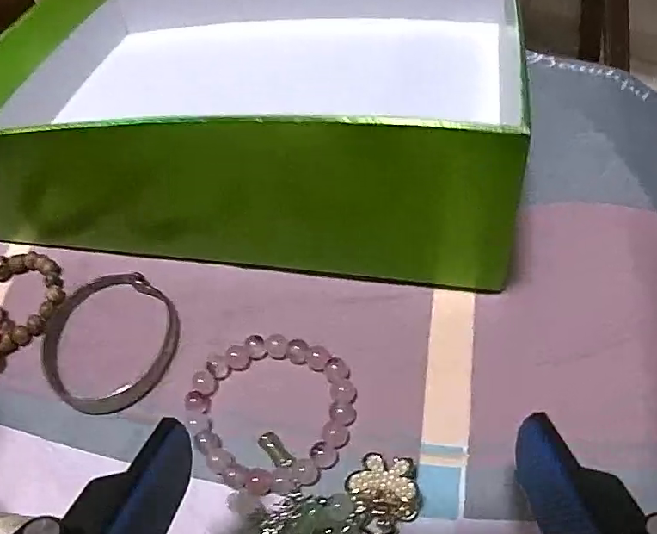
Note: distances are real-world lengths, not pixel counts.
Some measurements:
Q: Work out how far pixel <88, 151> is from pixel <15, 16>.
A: 23.7 centimetres
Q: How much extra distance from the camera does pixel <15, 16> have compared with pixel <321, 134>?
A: 15.5 centimetres
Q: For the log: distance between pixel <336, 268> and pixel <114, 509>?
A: 12.9 centimetres
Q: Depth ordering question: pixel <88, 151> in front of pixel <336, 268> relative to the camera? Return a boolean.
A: true
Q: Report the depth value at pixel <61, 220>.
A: 20.8 centimetres
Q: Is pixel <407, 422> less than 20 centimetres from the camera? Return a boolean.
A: true
